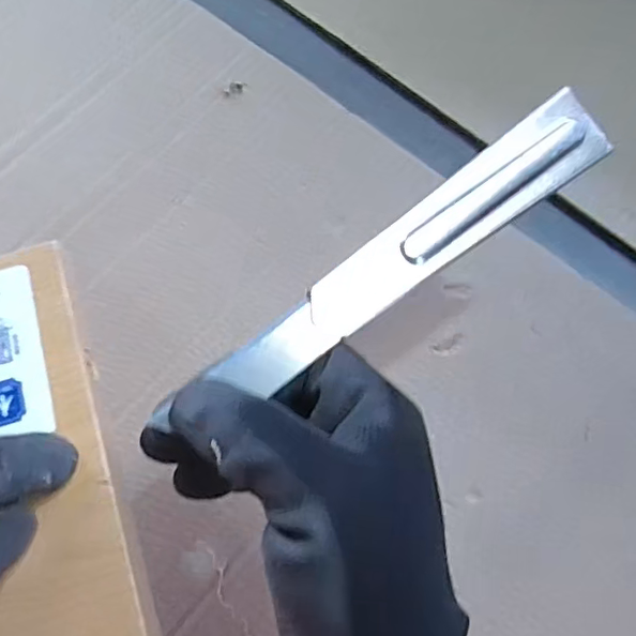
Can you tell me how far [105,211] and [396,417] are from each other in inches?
9.08

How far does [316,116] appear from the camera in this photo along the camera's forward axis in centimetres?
36.8

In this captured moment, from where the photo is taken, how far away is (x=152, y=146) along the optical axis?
0.365 meters

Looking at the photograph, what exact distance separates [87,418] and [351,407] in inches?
3.43

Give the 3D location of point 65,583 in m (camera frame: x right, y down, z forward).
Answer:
(-0.076, 0.079, 0.185)

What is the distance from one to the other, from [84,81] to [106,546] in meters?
0.297

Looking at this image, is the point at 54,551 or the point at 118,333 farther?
the point at 118,333

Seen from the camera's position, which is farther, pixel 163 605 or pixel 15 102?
pixel 15 102

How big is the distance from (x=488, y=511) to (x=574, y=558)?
1.76 inches

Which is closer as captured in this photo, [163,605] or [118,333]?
[163,605]

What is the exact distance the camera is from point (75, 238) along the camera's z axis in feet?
1.121

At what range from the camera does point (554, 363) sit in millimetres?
320

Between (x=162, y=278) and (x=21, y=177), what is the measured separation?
104 millimetres

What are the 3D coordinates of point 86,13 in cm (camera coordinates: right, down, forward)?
(-14.9, -19.6, 39.8)

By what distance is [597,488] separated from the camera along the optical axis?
0.991 ft

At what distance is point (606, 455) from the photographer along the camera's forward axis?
30.7 cm

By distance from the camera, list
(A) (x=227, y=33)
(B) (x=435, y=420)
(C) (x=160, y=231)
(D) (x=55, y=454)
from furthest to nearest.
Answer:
(A) (x=227, y=33) > (C) (x=160, y=231) > (B) (x=435, y=420) > (D) (x=55, y=454)

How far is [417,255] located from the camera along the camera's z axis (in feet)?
0.732

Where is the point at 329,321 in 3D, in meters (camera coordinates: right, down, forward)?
(0.004, 0.001, 0.209)

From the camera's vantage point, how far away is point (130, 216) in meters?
0.349

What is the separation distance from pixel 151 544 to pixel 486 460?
16.5cm

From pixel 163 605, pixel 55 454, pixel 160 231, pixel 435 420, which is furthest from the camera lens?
pixel 160 231

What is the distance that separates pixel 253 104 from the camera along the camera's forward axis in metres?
0.373
